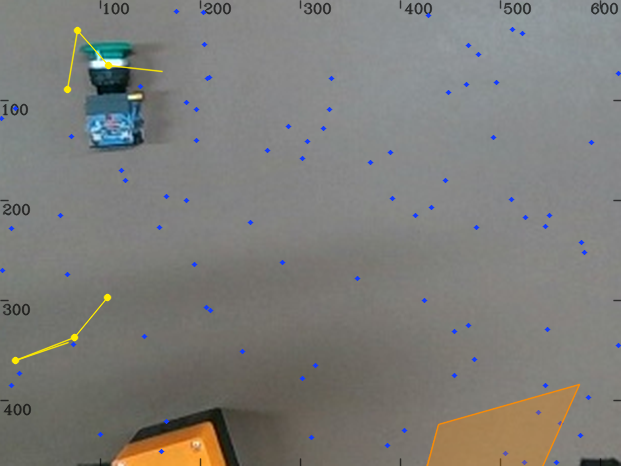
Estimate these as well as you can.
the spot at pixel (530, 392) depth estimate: 63 cm
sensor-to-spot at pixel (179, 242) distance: 65 cm
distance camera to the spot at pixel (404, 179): 62 cm
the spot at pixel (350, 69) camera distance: 61 cm
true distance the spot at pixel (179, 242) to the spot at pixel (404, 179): 19 cm
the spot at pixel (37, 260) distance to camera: 66 cm
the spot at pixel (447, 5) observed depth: 59 cm
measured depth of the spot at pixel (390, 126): 61 cm
